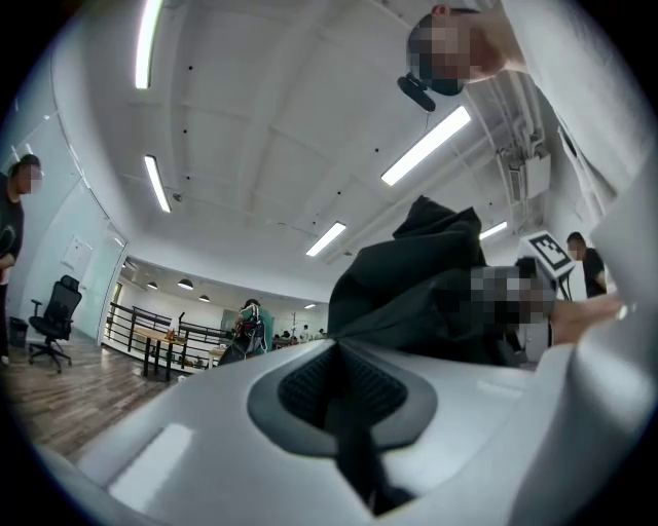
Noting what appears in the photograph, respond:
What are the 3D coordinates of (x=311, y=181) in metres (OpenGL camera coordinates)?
(-0.379, 1.478, -2.600)

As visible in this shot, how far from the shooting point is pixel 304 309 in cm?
622.6

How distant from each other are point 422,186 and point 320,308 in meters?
5.561

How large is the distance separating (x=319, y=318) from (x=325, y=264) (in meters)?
2.797

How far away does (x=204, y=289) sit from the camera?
5201mm

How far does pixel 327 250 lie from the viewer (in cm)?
434.5

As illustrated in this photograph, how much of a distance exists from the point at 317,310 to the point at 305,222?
4.130m

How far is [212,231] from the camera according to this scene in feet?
10.633

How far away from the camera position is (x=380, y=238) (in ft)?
12.126

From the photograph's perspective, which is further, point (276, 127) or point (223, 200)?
point (223, 200)

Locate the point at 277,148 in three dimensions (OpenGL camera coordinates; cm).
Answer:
(-86.6, 181.0, -204.6)

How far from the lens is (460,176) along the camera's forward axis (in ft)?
6.576

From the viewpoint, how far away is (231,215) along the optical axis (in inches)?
127.73

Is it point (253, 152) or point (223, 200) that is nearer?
point (253, 152)

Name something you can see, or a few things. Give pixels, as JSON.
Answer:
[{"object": "black garment", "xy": [433, 292]}]

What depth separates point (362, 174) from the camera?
7.902 ft

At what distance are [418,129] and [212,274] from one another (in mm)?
4658

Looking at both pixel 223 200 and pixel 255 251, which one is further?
pixel 255 251
